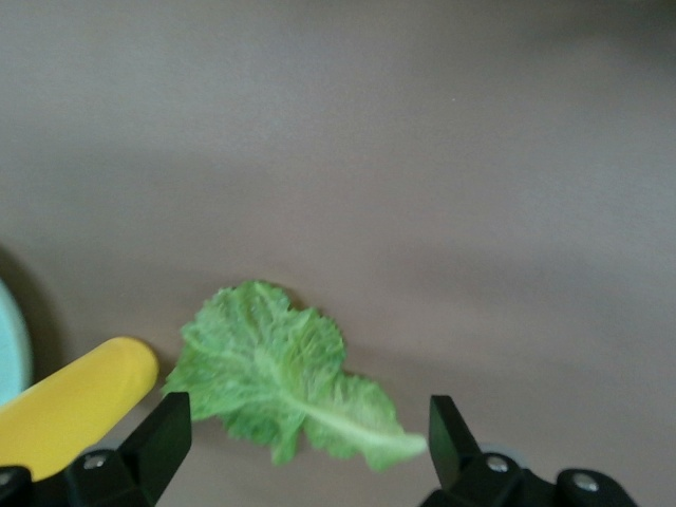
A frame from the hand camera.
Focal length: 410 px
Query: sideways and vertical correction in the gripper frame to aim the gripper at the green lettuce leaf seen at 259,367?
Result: Move the gripper 4.2 cm to the left and 2.6 cm down.
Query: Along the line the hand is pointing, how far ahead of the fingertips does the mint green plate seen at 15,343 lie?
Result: Something like 10.6 cm.
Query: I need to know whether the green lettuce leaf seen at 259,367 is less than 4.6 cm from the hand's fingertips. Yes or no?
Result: no
